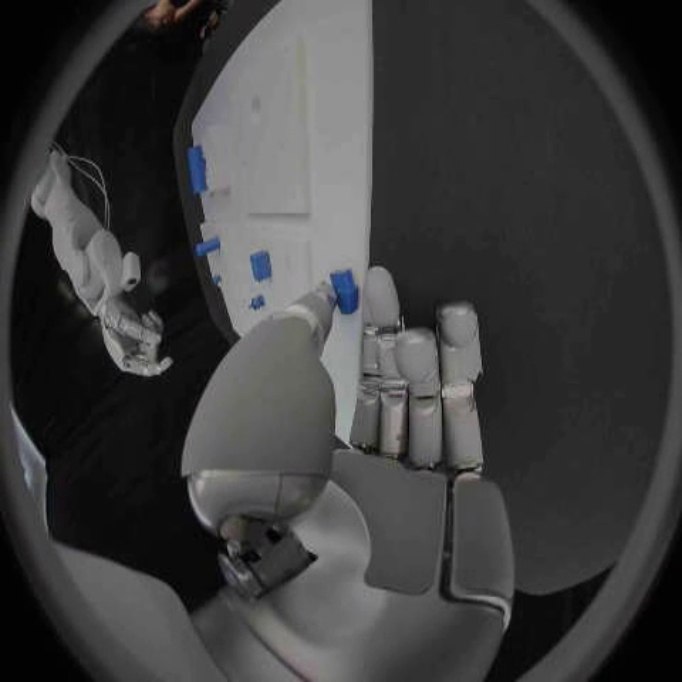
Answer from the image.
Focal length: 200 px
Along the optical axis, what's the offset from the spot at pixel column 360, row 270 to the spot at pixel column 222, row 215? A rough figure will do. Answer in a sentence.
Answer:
Measured from the camera, the spot at pixel column 222, row 215 sits behind the spot at pixel column 360, row 270 by 10cm.
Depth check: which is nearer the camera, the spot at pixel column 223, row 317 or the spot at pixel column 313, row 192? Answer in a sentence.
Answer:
When the spot at pixel column 223, row 317 and the spot at pixel column 313, row 192 are compared by distance to the camera, the closer is the spot at pixel column 313, row 192.
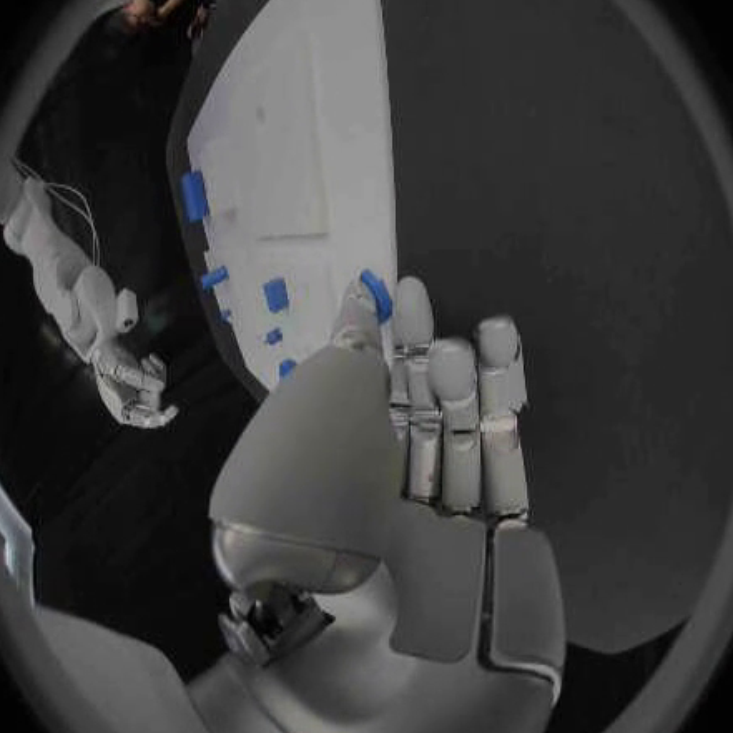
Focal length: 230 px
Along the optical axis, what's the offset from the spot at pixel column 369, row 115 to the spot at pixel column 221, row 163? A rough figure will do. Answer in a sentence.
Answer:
Measured from the camera, the spot at pixel column 221, row 163 sits behind the spot at pixel column 369, row 115 by 9cm.
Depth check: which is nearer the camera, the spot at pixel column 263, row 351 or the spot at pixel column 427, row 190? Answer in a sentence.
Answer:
When the spot at pixel column 263, row 351 and the spot at pixel column 427, row 190 are compared by distance to the camera, the closer is the spot at pixel column 427, row 190.
